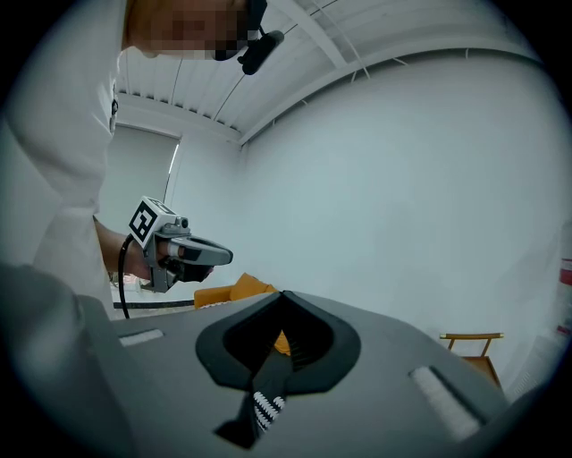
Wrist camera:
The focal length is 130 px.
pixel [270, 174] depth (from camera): 1580mm
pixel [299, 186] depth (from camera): 1234mm
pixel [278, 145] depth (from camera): 1556mm
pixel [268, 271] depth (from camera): 1389mm
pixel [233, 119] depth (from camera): 1771mm
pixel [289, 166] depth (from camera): 1368mm
